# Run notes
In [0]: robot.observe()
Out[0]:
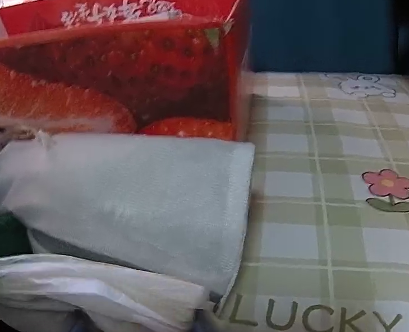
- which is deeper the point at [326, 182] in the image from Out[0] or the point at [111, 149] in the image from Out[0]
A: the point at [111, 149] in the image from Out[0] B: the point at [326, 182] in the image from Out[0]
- B: the point at [326, 182] in the image from Out[0]
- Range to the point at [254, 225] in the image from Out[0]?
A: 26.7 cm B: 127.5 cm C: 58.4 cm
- A: 26.7 cm
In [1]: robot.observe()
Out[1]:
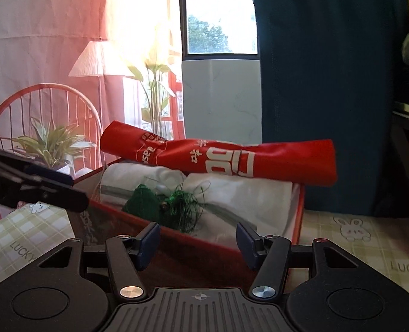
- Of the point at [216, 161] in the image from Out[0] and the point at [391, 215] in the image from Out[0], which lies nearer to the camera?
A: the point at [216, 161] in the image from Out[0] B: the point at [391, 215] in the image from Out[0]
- A: the point at [216, 161] in the image from Out[0]
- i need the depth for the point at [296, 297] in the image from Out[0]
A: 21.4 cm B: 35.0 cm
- A: 21.4 cm
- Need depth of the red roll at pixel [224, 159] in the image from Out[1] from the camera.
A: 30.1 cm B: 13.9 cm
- A: 30.1 cm
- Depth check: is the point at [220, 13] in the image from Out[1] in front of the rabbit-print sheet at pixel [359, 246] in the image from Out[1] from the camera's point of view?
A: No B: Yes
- A: No
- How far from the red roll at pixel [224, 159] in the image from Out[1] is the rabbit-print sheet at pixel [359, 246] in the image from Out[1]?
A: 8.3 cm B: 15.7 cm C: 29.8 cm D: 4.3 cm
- C: 29.8 cm
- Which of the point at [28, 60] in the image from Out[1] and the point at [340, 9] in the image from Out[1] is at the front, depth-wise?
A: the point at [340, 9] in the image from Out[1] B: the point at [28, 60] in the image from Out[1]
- A: the point at [340, 9] in the image from Out[1]
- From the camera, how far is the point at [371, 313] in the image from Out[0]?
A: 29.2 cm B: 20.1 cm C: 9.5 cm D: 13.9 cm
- B: 20.1 cm
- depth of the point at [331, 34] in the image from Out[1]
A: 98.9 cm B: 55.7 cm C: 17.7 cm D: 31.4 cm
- D: 31.4 cm
